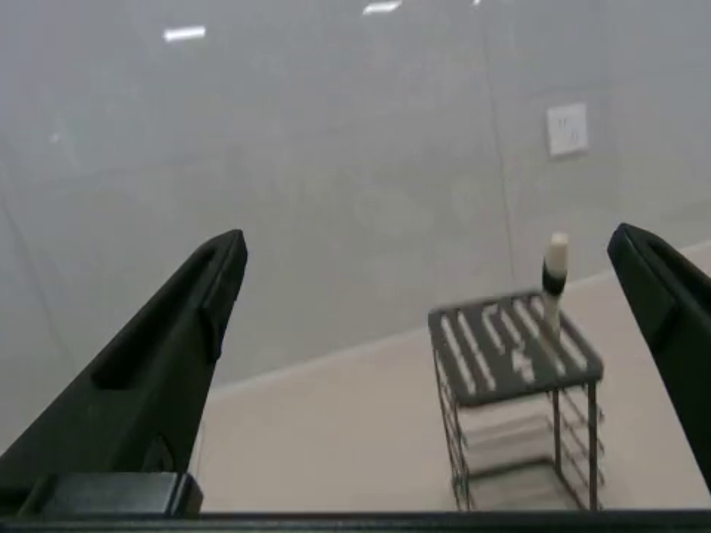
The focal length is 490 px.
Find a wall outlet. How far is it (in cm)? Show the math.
Position in the image: (568, 133)
Endpoints: (565, 108), (569, 153)
Size in pixels = √((569 - 565)² + (153 - 108)²) = 45 px
True size ≈ 8.8 cm
Depth = focal length · true size / size in pixels = 490 · 8.8 / 45 = 95.8 cm
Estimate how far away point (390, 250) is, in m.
0.897
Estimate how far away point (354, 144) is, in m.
0.833
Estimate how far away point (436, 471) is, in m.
0.565
